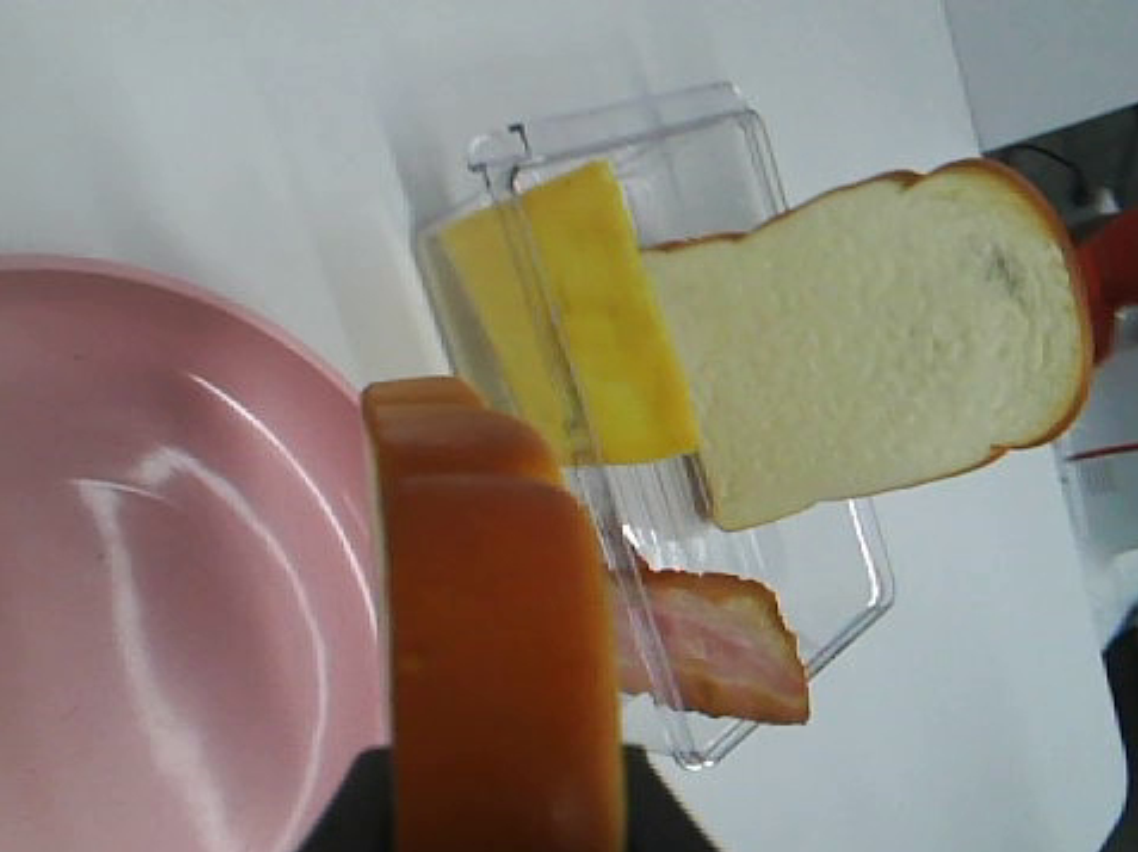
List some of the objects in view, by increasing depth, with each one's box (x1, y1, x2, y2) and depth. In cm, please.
- yellow cheese slice: [441, 162, 699, 463]; 31.3 cm
- bacon slice: [613, 563, 809, 723]; 32.2 cm

